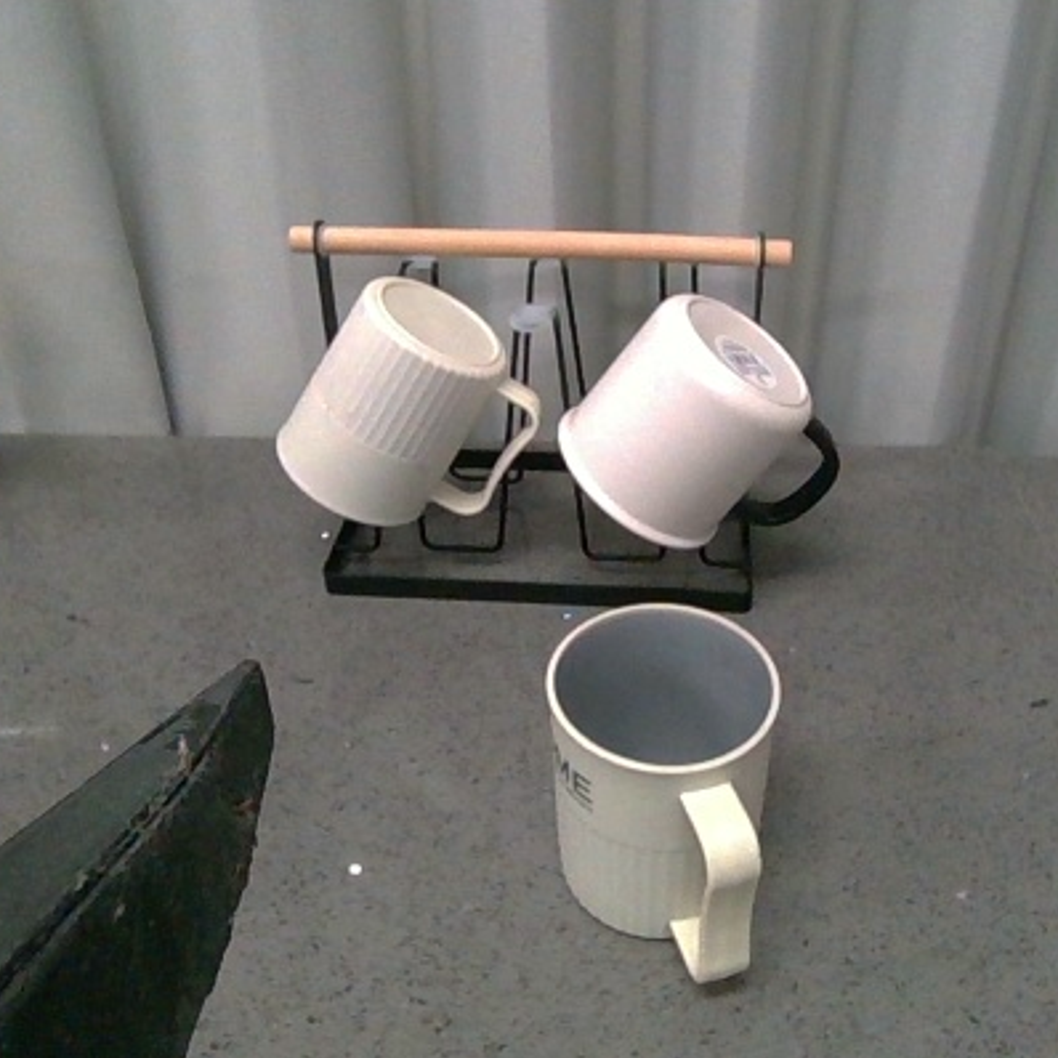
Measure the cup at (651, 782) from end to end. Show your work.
Real size ≈ 12.1 cm
Edge pixels: (634, 934), (673, 604)
Size in the image = √((673 − 634)² + (934 − 604)²) = 332 px
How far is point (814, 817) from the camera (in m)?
0.440
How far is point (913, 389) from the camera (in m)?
0.700
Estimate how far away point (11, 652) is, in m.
0.523
